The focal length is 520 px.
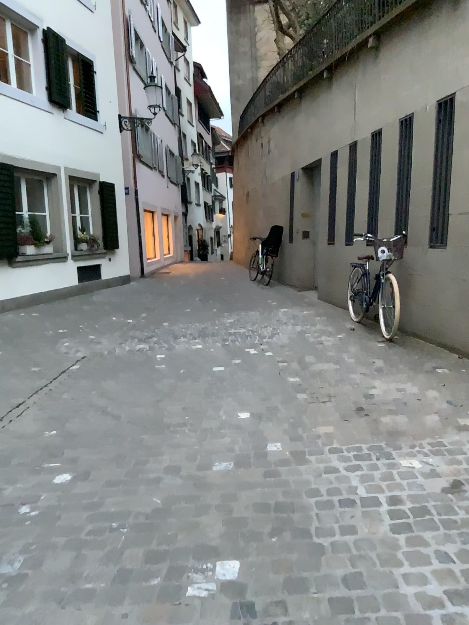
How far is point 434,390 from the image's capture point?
12.1 ft

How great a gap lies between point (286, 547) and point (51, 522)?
42.4 inches

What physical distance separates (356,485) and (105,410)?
2025 millimetres

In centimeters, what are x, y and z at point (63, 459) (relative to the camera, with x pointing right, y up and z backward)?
(-99, -89, -303)

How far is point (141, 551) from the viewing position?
209cm

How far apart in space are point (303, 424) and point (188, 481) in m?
0.92

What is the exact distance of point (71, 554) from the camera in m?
2.11

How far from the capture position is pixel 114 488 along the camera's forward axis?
8.63 ft

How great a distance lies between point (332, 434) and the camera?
3.08 meters

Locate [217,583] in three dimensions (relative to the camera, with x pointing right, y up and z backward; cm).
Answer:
(-6, -100, -188)

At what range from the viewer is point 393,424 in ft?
10.3

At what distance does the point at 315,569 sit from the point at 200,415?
1.76 meters

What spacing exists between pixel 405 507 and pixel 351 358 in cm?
244

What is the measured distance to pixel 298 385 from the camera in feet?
13.3

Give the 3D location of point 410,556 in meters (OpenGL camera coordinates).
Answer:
(0.66, -0.93, -1.93)

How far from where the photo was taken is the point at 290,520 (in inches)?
87.9

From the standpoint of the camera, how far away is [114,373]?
15.4ft
